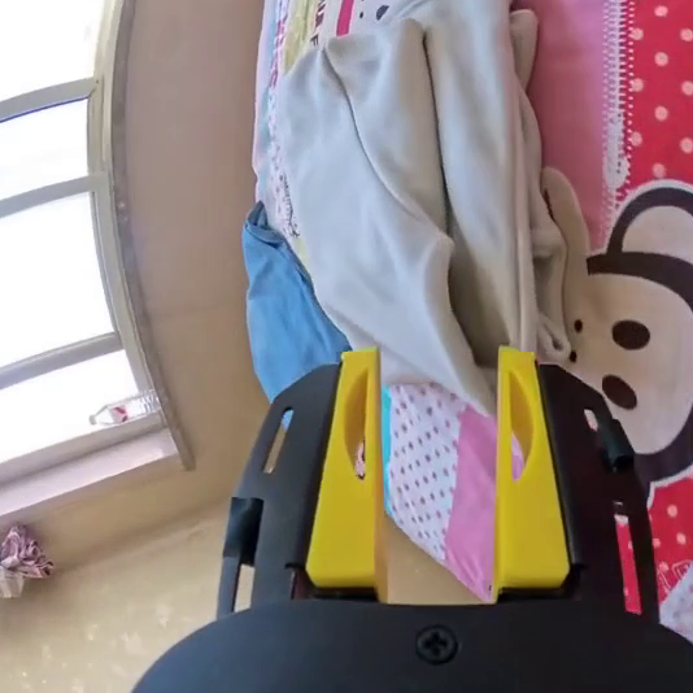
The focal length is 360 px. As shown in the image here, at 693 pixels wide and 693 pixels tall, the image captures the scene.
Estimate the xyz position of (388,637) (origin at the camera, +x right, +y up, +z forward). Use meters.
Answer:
(0.004, -0.043, 0.043)

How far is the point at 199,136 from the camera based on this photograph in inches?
39.62

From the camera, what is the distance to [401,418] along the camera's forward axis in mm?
476

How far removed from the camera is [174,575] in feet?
3.926

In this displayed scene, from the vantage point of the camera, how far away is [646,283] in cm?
17.1

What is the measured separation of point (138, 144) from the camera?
3.063ft

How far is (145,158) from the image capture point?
3.170 feet

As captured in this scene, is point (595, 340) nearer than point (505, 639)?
No

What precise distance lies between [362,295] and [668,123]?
0.913 feet

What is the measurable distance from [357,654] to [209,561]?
1582mm

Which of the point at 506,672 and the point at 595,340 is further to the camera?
the point at 595,340

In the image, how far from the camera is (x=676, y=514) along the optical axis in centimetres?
16.6

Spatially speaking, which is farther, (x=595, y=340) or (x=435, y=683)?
(x=595, y=340)

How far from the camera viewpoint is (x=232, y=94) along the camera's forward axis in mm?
978

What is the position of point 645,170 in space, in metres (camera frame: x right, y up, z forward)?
(0.173, 0.113, 0.154)

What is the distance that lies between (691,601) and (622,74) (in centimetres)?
39.7

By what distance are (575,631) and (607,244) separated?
23.4 cm

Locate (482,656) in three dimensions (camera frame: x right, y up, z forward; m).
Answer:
(0.017, -0.044, 0.037)

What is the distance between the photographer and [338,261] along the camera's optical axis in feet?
1.191

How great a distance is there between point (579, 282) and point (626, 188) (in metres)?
0.073

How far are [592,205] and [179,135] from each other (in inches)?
46.50
